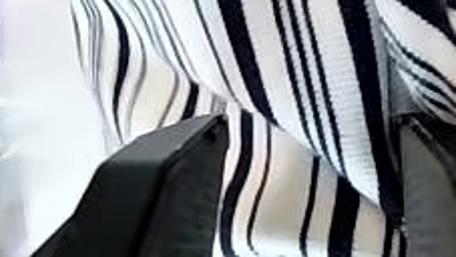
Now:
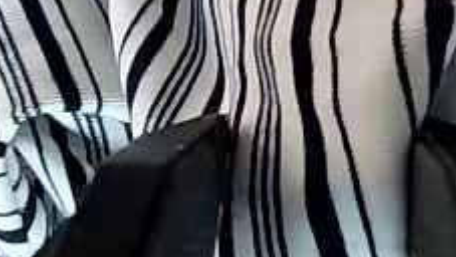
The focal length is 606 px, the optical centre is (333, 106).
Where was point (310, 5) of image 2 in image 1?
moved
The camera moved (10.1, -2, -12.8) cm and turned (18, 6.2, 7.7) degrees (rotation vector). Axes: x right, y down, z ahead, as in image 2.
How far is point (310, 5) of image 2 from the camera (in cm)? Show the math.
In image 1: it moved, so can't triangulate
Depth ~ 9.3 cm
